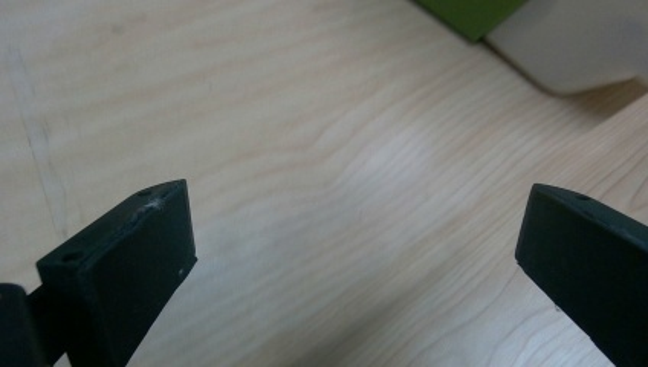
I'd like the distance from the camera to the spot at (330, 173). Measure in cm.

Maybe 17.0cm.

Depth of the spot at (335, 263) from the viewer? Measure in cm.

It's about 14.7cm away.

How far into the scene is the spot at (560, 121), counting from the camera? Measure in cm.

Approximately 19.1cm.

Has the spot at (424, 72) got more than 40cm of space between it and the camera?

nope

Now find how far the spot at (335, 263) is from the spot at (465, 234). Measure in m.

It's about 0.063m.

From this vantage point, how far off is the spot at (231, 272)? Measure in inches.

Depth: 5.7in.

